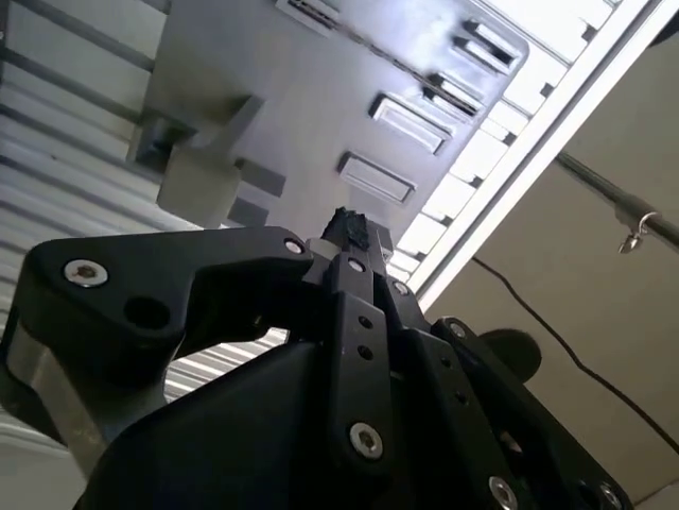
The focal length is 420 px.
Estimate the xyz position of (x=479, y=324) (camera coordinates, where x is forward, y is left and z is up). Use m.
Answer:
(1.500, -0.505, -0.252)

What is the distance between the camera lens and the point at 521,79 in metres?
0.29

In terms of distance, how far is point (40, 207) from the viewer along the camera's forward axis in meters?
0.34

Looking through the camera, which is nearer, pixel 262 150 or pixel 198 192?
pixel 198 192

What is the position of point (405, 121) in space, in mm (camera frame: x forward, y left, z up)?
(291, -47, 92)

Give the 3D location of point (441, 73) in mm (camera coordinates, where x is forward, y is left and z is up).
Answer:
(279, -69, 121)

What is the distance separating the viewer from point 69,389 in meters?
0.06

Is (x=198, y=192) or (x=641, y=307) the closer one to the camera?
(x=198, y=192)

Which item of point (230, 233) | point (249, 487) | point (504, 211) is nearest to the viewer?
point (249, 487)

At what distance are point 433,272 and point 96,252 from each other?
334mm

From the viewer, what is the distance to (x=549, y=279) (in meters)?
1.40

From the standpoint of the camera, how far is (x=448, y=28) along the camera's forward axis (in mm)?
265

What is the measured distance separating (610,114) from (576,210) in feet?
0.94

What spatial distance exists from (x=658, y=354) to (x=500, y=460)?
200.5cm

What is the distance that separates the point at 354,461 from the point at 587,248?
1.50 meters

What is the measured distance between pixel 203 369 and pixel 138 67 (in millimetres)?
291

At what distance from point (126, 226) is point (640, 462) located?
8.409ft

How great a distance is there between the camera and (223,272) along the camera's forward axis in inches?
3.49

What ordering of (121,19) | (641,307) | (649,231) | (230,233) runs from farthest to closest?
1. (641,307)
2. (649,231)
3. (121,19)
4. (230,233)

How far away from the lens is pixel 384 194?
0.32 m

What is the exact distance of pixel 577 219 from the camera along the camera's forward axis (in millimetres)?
1275

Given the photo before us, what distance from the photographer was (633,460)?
200.7 centimetres

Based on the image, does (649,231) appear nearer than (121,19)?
No
